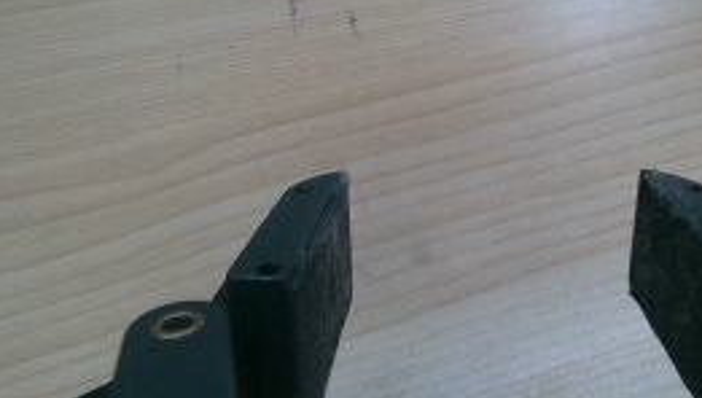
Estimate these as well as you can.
**Estimate how far the spot at pixel (587, 12) lies from the spot at pixel (676, 299) in the physical scene. I need it in centimetres.**
approx. 15.3cm

**Would you say the spot at pixel (501, 189) sits under 8cm away from the camera? (Y/N)**
N

**Distance between the spot at pixel (122, 181) and the spot at pixel (52, 232) please
I need it in centimetres.**
approx. 2.3cm

**how far away is the spot at pixel (154, 213) from the spot at pixel (687, 267)
I need it in centimetres.**
approx. 14.7cm

**Determine whether the spot at pixel (154, 213) is positioned farther from the camera than the spot at pixel (687, 267). (Y/N)**
Y

**So how far away from us is the spot at pixel (122, 181) in this picture? I need it in centimetres.**
approx. 19.0cm

**Depth of the spot at pixel (587, 12) from the viewer? I need it in centimetres.**
approx. 20.5cm

